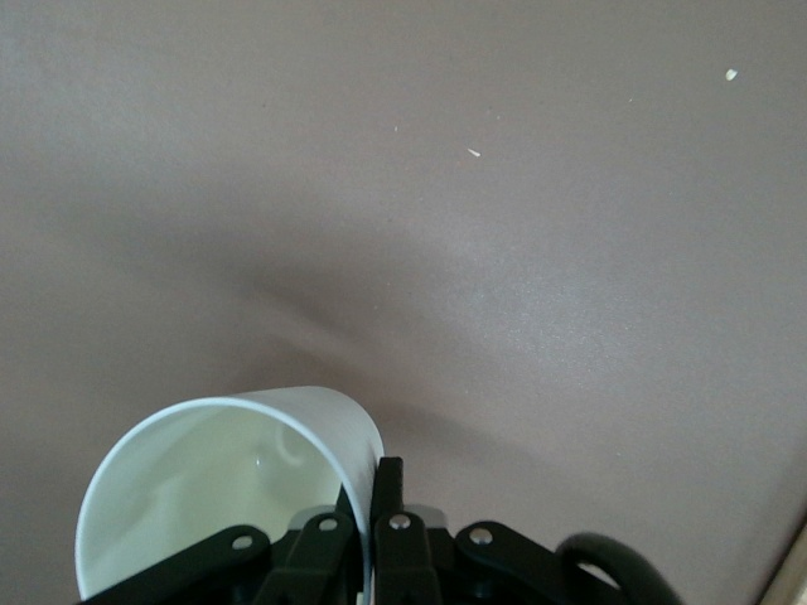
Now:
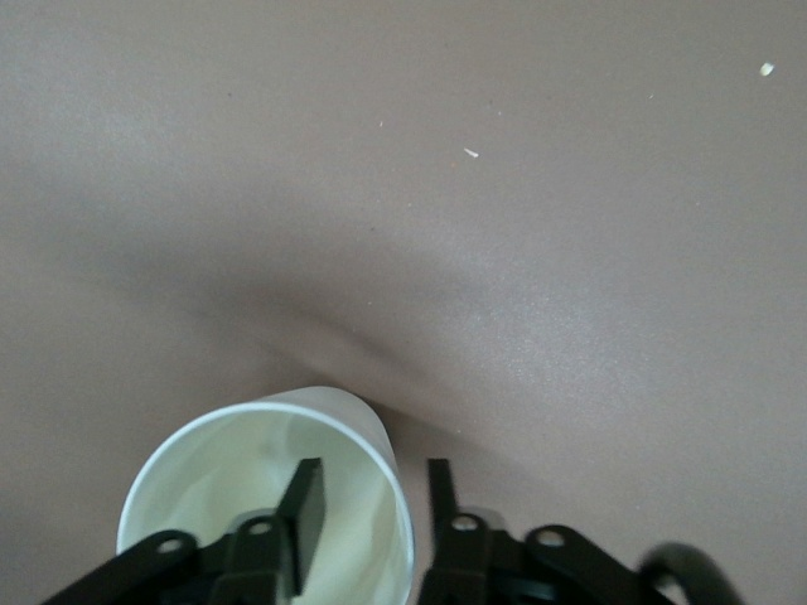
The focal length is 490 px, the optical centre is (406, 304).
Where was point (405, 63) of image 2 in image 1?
[415, 75]
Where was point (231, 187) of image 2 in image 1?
[267, 185]
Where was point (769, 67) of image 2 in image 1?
[733, 73]
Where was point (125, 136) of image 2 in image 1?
[174, 143]
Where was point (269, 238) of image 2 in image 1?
[300, 230]
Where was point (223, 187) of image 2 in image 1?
[260, 185]
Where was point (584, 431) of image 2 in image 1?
[573, 390]
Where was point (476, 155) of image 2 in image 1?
[478, 155]
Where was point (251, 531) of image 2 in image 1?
on the gripper
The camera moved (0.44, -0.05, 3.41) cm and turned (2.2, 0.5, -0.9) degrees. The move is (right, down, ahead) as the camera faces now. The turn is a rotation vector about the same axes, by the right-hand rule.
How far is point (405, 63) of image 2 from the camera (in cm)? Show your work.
Match in image 1: (415, 75)
Lens distortion: small
Without the rotation = (415, 75) rotated by (-2.2, -0.5, 0.9) degrees = (414, 98)
Shift in y = 98 − 63 = 35 px
Pixels from centre = 98 − 304 = -206 px
Depth = (focal length × move down − pixels from centre × move ahead) ÷ shift = (490 × (-0.05) − (-206) × 3.41) ÷ 35 = (-24.5 − (-702.46)) ÷ 35 = 677.96 ÷ 35 = 19.4 cm
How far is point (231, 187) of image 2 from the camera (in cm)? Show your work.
Match in image 1: (267, 185)
Lens distortion: small
Without the rotation = (267, 185) rotated by (-2.2, -0.5, 0.9) degrees = (265, 202)
Shift in x = 265 − 231 = 34 px
Pixels from centre = 265 − 406 = -141 px
Depth = (focal length × move right − pixels from centre × move ahead) ÷ shift = (490 × 0.44 − (-141) × 3.41) ÷ 34 = (215.6 − (-480.81)) ÷ 34 = 696.41 ÷ 34 = 20.5 cm
